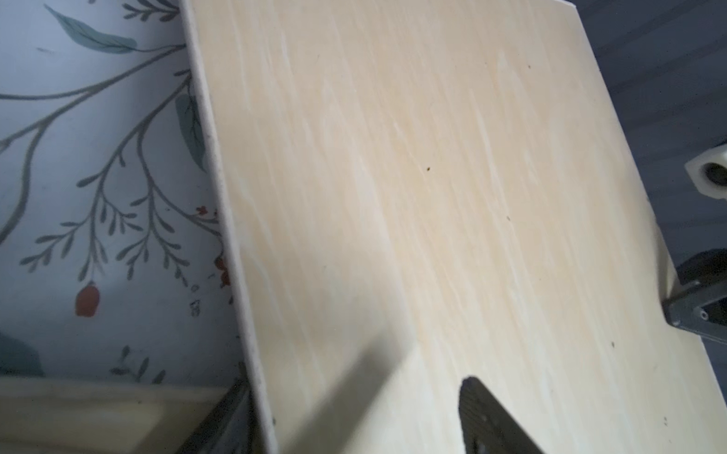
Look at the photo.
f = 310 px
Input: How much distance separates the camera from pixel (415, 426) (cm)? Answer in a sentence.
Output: From the viewpoint of this photo, pixel (415, 426) is 10.8 centimetres away.
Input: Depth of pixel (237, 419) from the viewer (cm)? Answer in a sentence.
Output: Pixel (237, 419) sits 8.0 centimetres from the camera.
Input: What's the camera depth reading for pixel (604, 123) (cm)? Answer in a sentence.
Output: From where the picture was taken, pixel (604, 123) is about 25.0 centimetres away.
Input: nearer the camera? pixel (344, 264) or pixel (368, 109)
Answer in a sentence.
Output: Between pixel (344, 264) and pixel (368, 109), the one closer to the camera is pixel (344, 264).
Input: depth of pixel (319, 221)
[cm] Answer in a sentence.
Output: The camera sees pixel (319, 221) at a depth of 10.7 centimetres.
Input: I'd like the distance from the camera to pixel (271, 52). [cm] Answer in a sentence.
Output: The distance from the camera to pixel (271, 52) is 11.2 centimetres.
